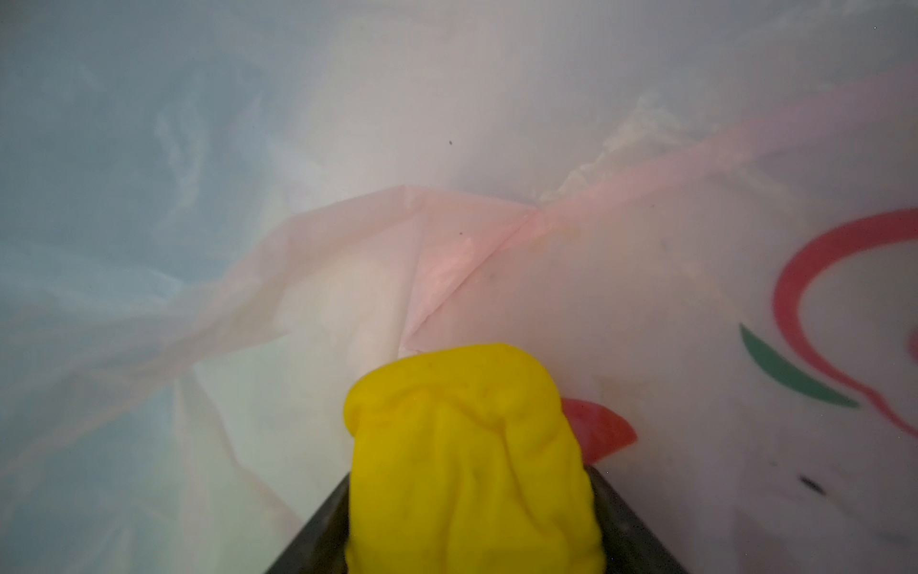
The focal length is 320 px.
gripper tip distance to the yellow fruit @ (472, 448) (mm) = 25
